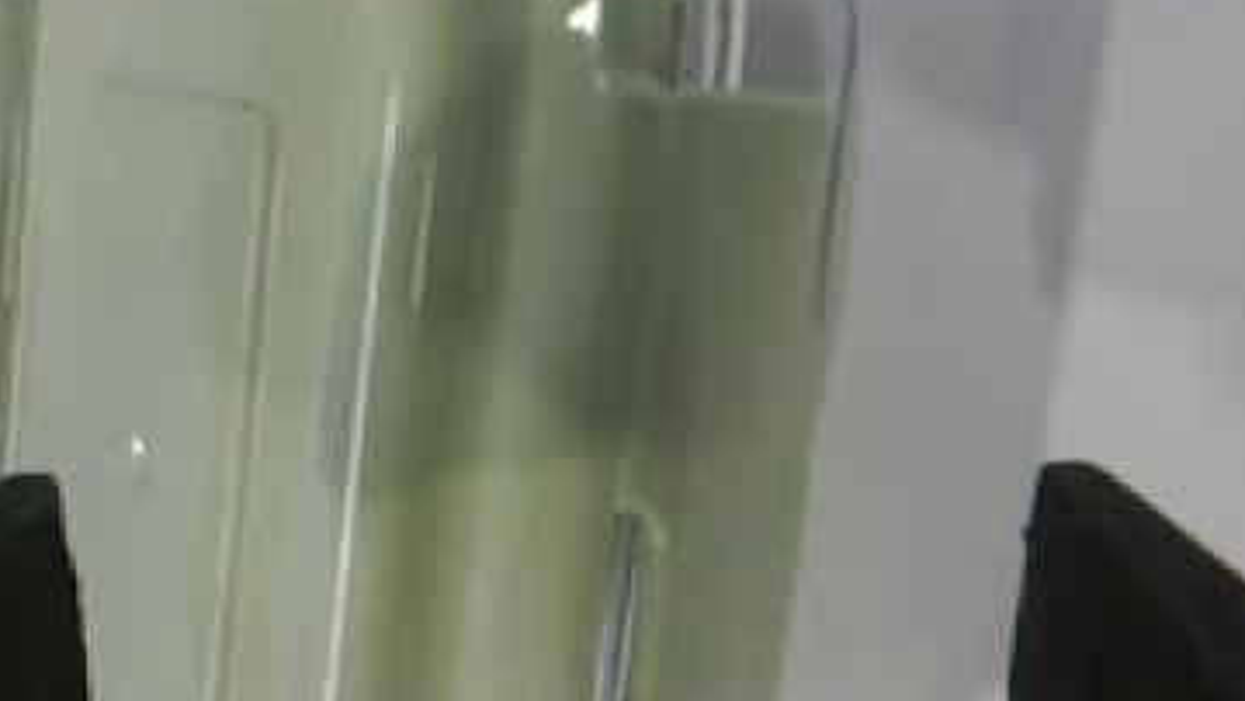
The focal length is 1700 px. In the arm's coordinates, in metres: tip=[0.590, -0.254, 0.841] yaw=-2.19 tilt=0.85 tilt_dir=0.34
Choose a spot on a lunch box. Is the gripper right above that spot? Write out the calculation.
Lunch box: pixel (358, 393)
Spot straight below the gripper: (719, 547)
Error right in the picture ≈ -0.022 m
Error up in the picture ≈ 0.012 m
Picture right, in the arm's axes = (cos(yaw), sin(yaw)) = (cos(-2.19), sin(-2.19)) = (-0.580, -0.814)
Picture up, in the arm's axes = (-sin(yaw), cos(yaw)) = (0.814, -0.580)
Move = error right × picture right + error up × picture up = -0.022 × (-0.580, -0.814) + 0.012 × (0.814, -0.580) = (0.023, 0.011) m
Target = tip + move = (0.590, -0.254) + (0.023, 0.011) = (0.613, -0.243) m
Length of the move = √(0.023² + 0.011²) = 0.025 m
Lined up (within 0.02 m)? 0.025 ≥ 0.02, so no
